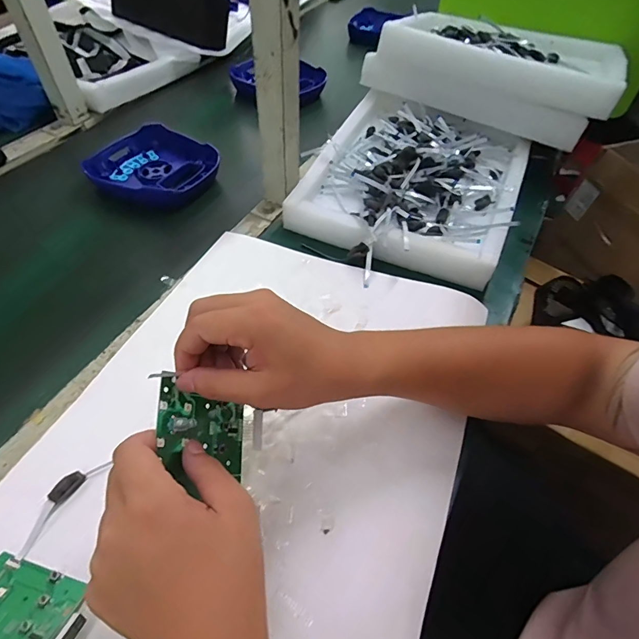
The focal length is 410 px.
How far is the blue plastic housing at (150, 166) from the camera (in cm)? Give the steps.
Edge pixels: (101, 150), (210, 186)
Physical span ≈ 18.1 cm
Span in the image = √((210 - 101)² + (186 - 150)²) = 115 px
Distance from the camera = focal length · physical span / span in the image = 410 · 18.1 / 115 = 64.5 cm
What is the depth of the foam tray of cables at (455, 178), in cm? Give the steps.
Edge pixels: (315, 159), (513, 224)
Physical span ≈ 30.7 cm
Span in the image = √((513 - 315)² + (224 - 159)²) = 208 px
Distance from the camera = focal length · physical span / span in the image = 410 · 30.7 / 208 = 60.5 cm
